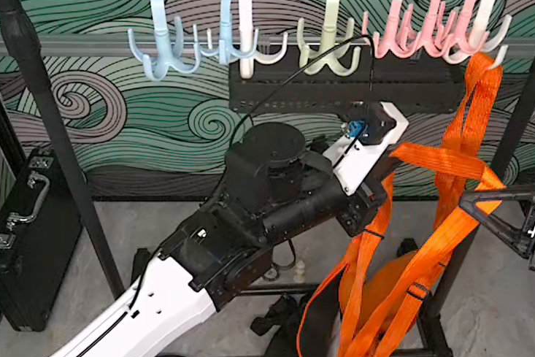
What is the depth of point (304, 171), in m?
0.554
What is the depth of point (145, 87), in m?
1.078
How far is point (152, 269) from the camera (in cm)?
48.2
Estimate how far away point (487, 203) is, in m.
0.493
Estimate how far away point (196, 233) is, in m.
0.495
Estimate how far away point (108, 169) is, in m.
1.211
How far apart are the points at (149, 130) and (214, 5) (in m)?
0.308
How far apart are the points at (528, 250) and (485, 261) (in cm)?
70.9
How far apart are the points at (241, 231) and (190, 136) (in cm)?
69.9
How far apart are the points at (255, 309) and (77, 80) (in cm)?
57.5
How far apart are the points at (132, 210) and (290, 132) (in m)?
0.828
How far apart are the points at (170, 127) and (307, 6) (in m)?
0.390
